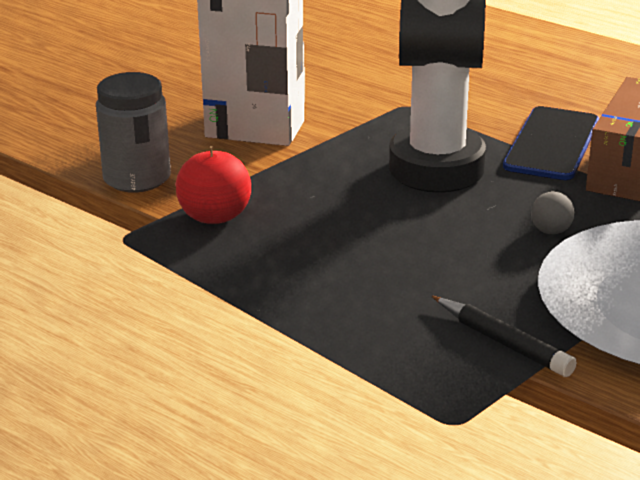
The ball — depth? In m, please. No need to be exact.

1.3

Does the ball surpass 0.08 m in width? Answer yes or no.

no

would the jar at (133, 132) be more than 0.1 m across
Answer yes or no.

no

What's the depth of the phone in this frame? In m, please. No need to be exact.

1.5

Quick one: the jar at (133, 132) or the marker, which is farther out from the camera?

jar

